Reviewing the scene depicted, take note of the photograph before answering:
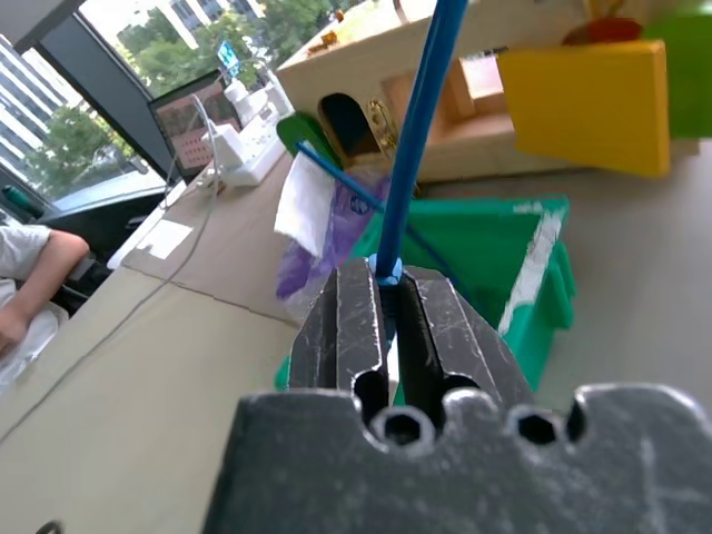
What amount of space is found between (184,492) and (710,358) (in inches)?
14.09

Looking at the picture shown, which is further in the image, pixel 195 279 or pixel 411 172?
pixel 195 279

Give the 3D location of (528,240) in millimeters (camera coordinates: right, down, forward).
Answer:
(98, -14, 239)

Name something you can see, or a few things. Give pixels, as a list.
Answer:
- blue cable [414,135]

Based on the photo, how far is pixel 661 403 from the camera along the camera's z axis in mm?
50

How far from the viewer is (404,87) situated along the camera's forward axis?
35.7 centimetres

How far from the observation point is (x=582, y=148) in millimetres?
269

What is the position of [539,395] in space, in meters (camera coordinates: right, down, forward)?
(0.105, 0.072, 0.243)

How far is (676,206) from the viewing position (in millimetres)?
272

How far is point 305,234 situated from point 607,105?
200 millimetres

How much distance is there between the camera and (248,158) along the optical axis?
2.007ft

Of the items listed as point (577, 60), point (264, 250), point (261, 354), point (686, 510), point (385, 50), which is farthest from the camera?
point (264, 250)

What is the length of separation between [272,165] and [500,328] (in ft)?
1.693

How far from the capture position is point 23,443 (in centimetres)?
51.0

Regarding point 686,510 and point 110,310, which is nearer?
point 686,510

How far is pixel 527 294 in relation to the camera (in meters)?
0.195

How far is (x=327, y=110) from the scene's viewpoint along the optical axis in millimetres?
399
